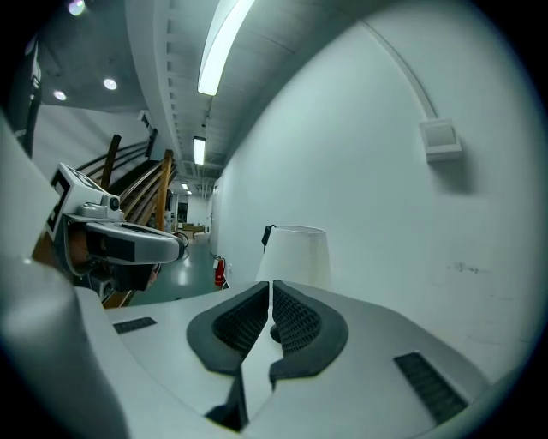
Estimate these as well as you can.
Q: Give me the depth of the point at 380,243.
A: Roughly 27.0 centimeters.
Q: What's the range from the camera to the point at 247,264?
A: Somewhere near 114.5 centimeters.
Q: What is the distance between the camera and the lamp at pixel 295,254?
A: 25.3 centimeters from the camera.
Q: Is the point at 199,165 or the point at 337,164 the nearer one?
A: The point at 337,164 is nearer.
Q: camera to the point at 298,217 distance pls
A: The camera is 58.5 centimeters from the point at 298,217.
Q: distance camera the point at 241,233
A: It's roughly 132.9 centimeters from the lens.
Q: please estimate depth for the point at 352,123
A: 33.8 centimeters from the camera.
